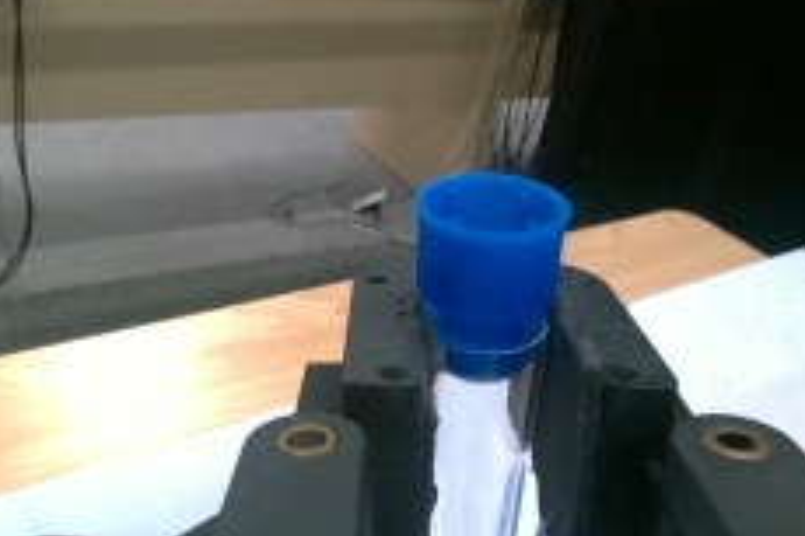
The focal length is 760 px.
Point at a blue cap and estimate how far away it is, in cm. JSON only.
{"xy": [516, 271], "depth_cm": 9.0}
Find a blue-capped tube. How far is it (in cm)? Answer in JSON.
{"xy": [481, 464], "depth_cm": 9.8}
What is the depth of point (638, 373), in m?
0.08
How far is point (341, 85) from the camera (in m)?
1.59
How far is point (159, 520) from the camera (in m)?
0.27
